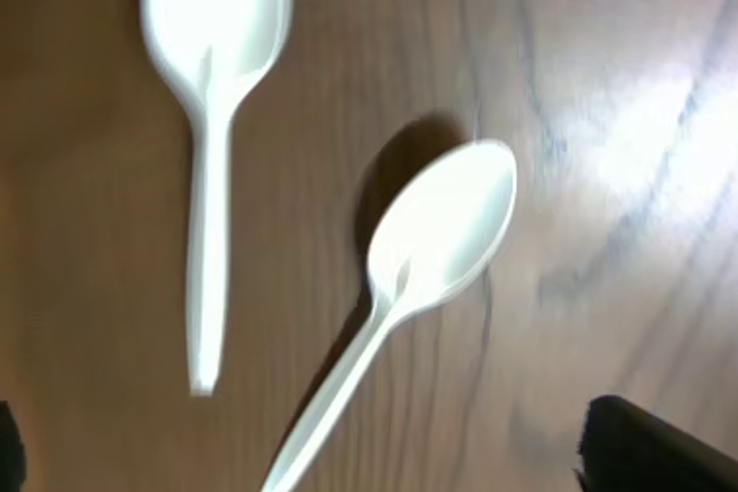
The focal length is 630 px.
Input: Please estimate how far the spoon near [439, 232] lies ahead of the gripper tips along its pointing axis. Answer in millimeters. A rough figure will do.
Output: approximately 111 mm
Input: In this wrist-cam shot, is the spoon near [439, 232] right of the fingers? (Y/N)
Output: Y
